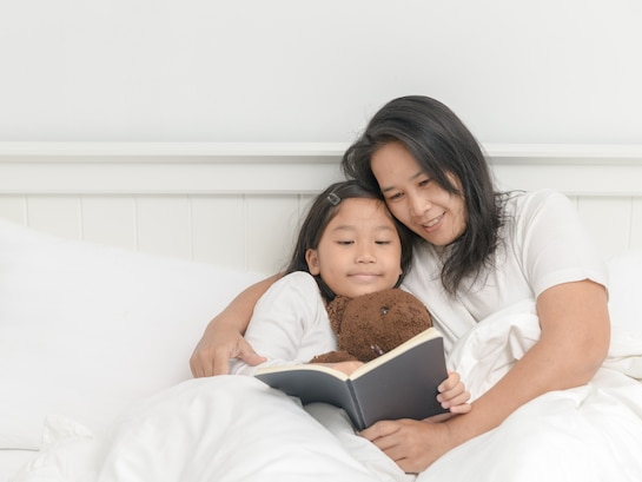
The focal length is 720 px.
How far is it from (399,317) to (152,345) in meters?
0.47

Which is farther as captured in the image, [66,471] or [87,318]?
[87,318]

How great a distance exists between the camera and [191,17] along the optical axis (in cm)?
141

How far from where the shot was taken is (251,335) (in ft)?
4.04

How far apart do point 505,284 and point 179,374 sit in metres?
0.62

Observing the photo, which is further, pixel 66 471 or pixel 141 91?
pixel 141 91

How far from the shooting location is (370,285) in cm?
130

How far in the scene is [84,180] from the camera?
1.42 m

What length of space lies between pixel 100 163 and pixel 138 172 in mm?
76

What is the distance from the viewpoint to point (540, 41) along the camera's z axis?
145 cm

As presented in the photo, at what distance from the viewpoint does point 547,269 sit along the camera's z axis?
1187 mm

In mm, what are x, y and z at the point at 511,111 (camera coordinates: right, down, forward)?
(391, -265, 1473)

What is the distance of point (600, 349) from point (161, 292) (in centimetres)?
79

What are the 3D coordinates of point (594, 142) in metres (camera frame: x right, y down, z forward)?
(0.56, -0.20, 1.48)

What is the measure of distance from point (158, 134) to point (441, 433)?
0.81m

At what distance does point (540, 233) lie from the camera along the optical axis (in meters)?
1.24

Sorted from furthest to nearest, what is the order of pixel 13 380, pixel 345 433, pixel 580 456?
1. pixel 13 380
2. pixel 345 433
3. pixel 580 456

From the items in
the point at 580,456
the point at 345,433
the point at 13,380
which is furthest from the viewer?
the point at 13,380

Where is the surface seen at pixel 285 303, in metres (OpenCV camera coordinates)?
(-0.06, 0.11, 1.27)

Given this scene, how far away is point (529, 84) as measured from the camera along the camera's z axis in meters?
1.46

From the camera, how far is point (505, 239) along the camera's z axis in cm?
130

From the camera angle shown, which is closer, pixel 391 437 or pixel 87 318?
pixel 391 437

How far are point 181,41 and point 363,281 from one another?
598 millimetres
